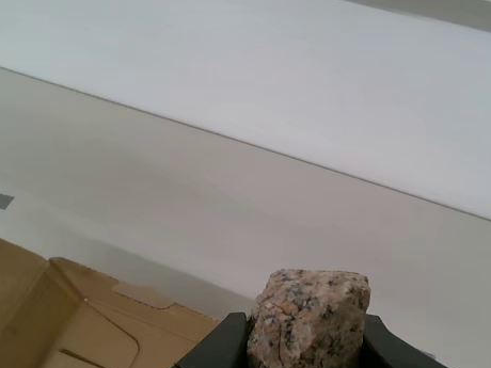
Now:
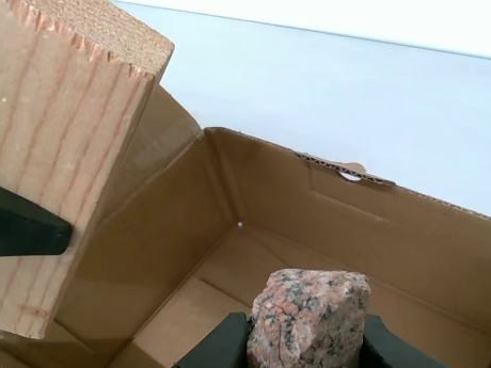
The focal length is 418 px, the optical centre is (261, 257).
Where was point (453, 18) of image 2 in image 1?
[228, 117]
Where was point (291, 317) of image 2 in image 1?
moved
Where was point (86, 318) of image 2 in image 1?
out of view
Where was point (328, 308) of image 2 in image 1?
moved
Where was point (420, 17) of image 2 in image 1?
[205, 113]
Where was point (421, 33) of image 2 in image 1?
[208, 122]
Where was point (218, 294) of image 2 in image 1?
[77, 360]
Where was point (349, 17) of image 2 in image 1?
[154, 102]
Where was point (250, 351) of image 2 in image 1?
on the gripper
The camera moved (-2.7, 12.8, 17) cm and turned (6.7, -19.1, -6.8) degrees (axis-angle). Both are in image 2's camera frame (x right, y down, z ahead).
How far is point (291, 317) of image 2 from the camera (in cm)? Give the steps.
In image 1: it moved, so can't triangulate
Depth ≈ 8.2 cm
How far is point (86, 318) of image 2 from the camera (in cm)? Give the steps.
In image 1: out of view, so can't triangulate
Depth ≈ 27.5 cm
